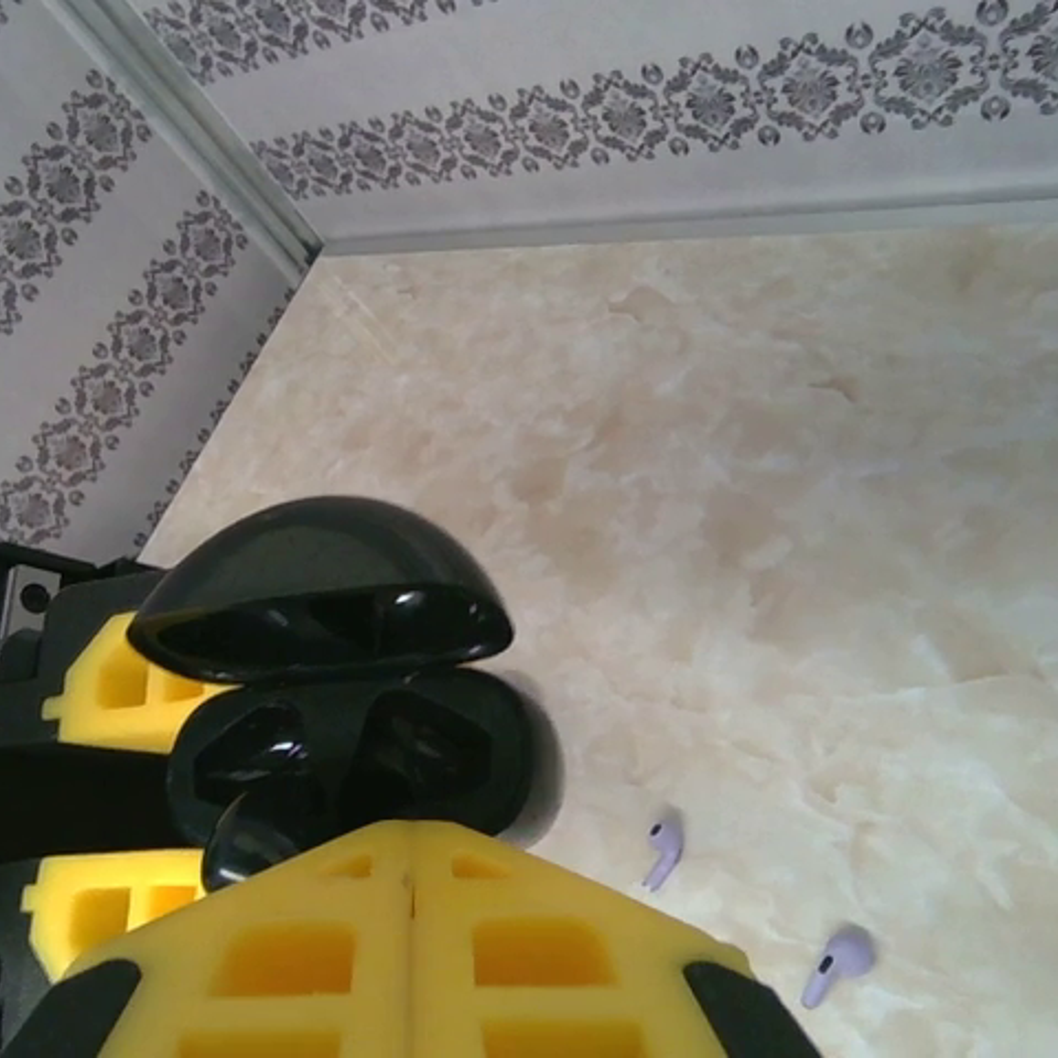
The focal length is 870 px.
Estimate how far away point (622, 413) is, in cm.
54.3
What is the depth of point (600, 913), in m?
0.070
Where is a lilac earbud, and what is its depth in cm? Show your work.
Pixel: (847, 957)
Edges: (803, 1000), (869, 934)
Size in the image = √((869 − 803)² + (1000 − 934)²) = 93 px
Real size ≈ 3.7 cm
Depth = focal length × real size ÷ size in the image = 870 × 3.7 ÷ 93 = 34.6 cm
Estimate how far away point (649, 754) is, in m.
0.429
